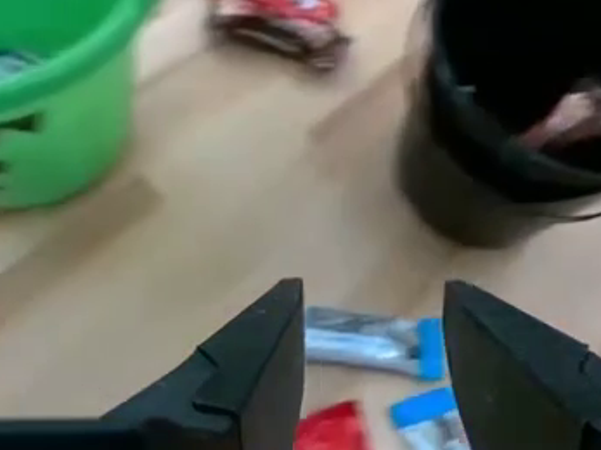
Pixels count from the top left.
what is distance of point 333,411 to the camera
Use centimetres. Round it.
Point 333,411 has a depth from the camera of 29 cm.
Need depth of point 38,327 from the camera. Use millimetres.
The camera is separated from point 38,327 by 287 mm.
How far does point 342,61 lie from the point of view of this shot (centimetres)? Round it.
The distance between the lens and point 342,61 is 39 cm.
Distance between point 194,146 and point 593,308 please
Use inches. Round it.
Point 194,146 and point 593,308 sit about 10 in from each other.
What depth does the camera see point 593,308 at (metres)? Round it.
The camera is separated from point 593,308 by 0.34 m.
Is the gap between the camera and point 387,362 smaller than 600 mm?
yes
